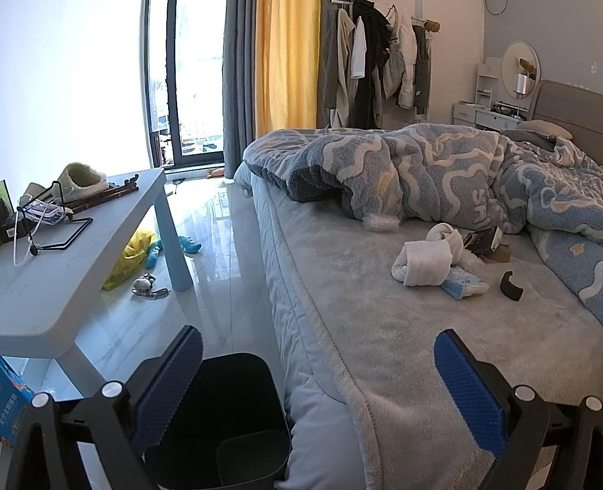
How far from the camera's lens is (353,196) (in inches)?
18.71

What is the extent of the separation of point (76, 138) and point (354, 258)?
1397 mm

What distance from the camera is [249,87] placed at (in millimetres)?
1768

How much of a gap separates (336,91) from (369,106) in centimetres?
28.8

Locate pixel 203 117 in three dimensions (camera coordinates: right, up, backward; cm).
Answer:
(-82.7, 106.9, -218.1)

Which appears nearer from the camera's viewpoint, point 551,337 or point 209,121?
point 551,337

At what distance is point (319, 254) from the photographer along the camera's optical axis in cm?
43.3

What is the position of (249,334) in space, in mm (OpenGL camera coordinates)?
(-161, -274, -852)

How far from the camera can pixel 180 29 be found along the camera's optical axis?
171.7 centimetres

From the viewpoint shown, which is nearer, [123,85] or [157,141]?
[123,85]

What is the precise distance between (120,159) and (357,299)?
1866 mm

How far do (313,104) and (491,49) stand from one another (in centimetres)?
187.6

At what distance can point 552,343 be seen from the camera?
24.1 centimetres

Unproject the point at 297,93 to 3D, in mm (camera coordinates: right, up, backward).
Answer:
(-37, 1064, -1851)

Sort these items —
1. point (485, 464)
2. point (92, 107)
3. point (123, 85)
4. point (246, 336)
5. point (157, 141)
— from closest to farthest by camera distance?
point (485, 464), point (246, 336), point (92, 107), point (123, 85), point (157, 141)

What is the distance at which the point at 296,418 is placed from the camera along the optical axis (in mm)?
319

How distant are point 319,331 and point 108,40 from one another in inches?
76.57

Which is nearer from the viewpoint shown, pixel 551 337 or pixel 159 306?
pixel 551 337

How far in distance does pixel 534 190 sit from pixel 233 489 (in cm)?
70.7

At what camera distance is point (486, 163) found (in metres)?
0.529

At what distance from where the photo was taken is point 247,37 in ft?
5.190

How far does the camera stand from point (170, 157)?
2.261 metres

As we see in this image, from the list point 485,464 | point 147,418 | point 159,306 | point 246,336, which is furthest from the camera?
point 159,306
